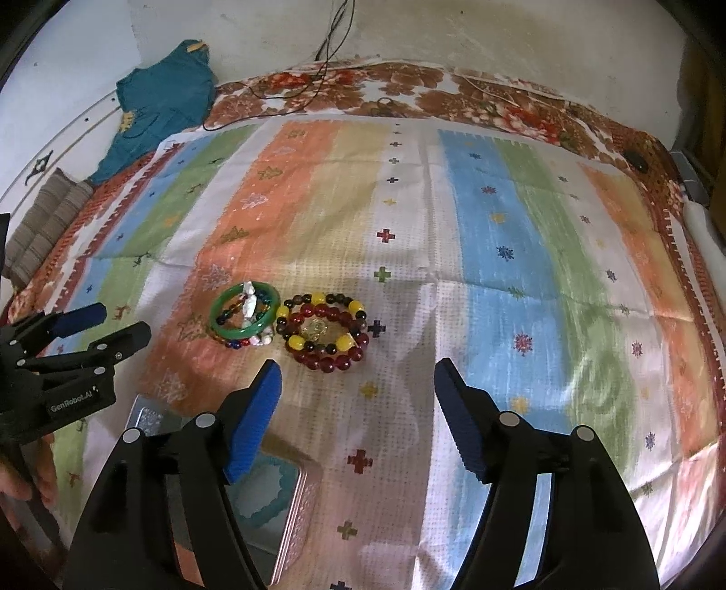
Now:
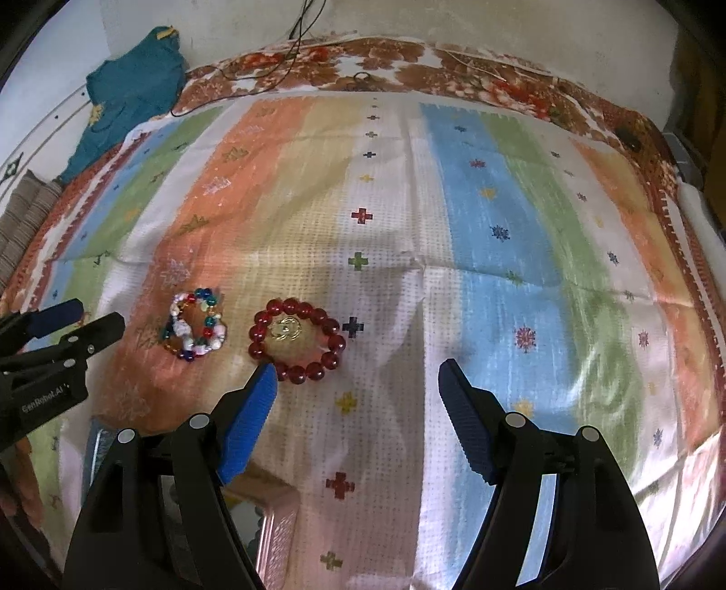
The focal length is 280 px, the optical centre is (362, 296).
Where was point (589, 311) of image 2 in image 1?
[583, 322]
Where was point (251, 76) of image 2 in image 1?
[280, 96]
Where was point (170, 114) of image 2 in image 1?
[202, 127]
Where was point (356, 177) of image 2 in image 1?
[381, 201]
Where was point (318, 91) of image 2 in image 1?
[344, 115]
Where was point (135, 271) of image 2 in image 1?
[177, 272]
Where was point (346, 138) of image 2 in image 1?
[372, 163]
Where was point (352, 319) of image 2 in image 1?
[376, 322]
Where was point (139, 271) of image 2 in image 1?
[181, 273]
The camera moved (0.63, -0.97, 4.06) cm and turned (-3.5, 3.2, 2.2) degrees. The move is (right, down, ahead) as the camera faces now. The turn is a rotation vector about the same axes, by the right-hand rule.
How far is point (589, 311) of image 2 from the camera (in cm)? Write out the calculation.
Same point in image 1: (583, 322)
Lens distortion: too large to triangulate
Depth by eye ≈ 20.7 cm
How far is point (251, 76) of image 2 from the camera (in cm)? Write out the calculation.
Same point in image 1: (280, 96)
Lens distortion: too large to triangulate
Depth by eye ≈ 49.7 cm
